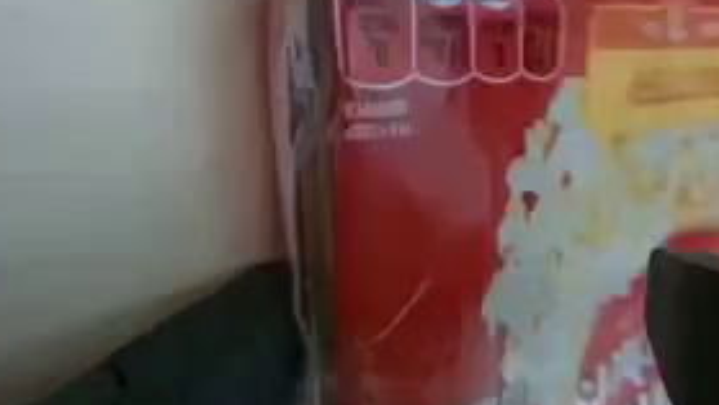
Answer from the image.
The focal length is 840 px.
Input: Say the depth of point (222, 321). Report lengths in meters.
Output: 0.088
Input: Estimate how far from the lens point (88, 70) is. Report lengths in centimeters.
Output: 8.2
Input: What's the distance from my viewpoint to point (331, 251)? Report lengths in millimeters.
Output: 94
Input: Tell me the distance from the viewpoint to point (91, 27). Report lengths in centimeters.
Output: 8.2
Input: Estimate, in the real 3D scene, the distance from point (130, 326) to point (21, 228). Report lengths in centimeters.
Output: 1.6
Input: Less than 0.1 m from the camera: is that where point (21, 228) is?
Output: yes
